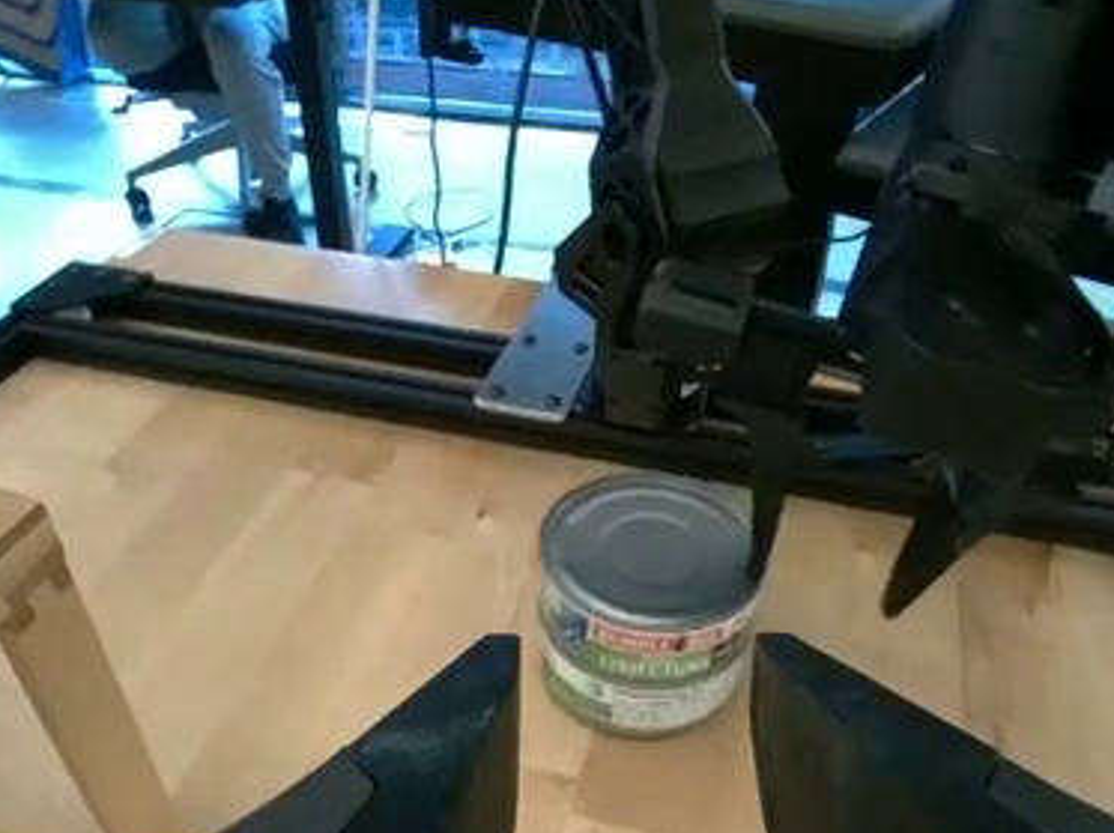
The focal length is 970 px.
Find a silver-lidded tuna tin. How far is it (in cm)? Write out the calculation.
Pixel: (649, 592)
Edge pixels: (649, 476), (649, 735)
Size in pixels = 735 - 476 = 259 px
Real size ≈ 9.7 cm
Distance = focal length · real size / size in pixels = 970 · 9.7 / 259 = 36.3 cm
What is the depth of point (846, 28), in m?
0.637
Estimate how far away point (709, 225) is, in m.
0.402
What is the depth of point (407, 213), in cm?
240.2
